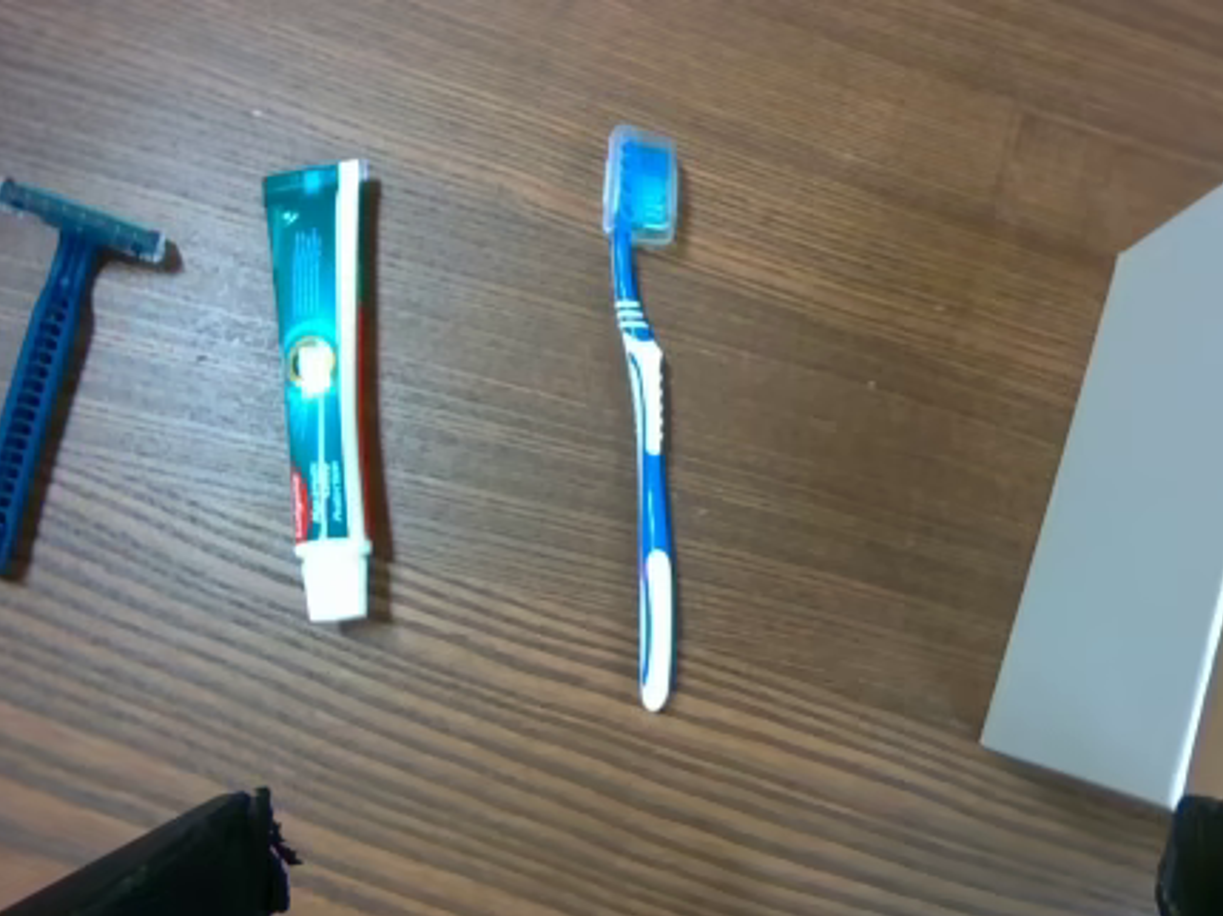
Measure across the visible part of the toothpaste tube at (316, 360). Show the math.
Physical span ≈ 14.2 cm
Edges: (315, 169), (319, 621)
Span in pixels = sqrt((319 - 315)^2 + (621 - 169)^2) = 452 px
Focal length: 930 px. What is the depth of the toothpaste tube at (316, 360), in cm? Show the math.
Distance = focal length * physical span / span in pixels = 930 * 14.2 / 452 = 29.2 cm
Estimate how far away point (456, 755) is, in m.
0.283
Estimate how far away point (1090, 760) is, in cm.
24.2
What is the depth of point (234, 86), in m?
0.298
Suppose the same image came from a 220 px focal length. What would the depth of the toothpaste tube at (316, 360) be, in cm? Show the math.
Distance = focal length * physical span / span in pixels = 220 * 14.2 / 452 = 6.9 cm
